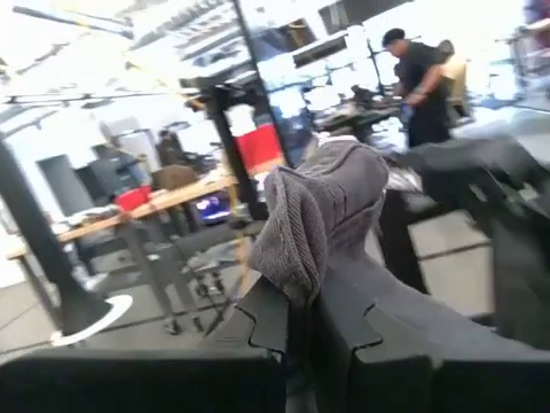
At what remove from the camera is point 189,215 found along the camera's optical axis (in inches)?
120.55

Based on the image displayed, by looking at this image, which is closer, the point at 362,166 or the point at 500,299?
the point at 362,166

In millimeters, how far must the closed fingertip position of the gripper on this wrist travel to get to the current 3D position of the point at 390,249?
980

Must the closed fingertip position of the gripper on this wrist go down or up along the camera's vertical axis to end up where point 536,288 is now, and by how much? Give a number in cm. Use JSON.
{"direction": "down", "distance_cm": 4.5}

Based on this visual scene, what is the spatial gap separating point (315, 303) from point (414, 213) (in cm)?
97.2

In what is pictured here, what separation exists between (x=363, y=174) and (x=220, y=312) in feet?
9.831

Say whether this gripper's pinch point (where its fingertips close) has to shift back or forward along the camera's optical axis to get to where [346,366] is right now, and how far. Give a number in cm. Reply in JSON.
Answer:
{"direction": "back", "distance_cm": 4.6}

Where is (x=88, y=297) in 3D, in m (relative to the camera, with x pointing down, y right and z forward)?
(0.467, -0.954, 1.858)

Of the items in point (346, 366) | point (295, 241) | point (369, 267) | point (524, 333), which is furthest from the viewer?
point (524, 333)

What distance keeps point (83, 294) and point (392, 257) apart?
154.9 centimetres

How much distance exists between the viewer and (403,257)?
3.370ft

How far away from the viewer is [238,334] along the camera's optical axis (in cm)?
6.1

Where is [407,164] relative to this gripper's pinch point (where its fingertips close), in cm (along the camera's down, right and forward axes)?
(-6.5, 13.6, 29.5)

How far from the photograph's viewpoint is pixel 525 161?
347 mm

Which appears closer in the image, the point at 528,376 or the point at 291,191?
the point at 528,376

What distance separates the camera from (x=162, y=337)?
287.2 cm

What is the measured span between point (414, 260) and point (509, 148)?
28.43 inches

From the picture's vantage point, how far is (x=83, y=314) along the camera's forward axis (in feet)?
5.957

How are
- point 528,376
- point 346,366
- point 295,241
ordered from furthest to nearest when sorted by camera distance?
point 295,241 > point 346,366 > point 528,376

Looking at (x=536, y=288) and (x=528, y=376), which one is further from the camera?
(x=536, y=288)

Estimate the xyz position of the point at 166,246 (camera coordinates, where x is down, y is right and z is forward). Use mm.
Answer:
(300, -822, 2788)

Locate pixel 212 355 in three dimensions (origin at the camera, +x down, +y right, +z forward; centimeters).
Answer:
(1.4, -0.6, 3.5)

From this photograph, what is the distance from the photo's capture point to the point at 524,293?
11.91 inches

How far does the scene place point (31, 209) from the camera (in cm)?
157.5

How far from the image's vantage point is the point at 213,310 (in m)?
2.997
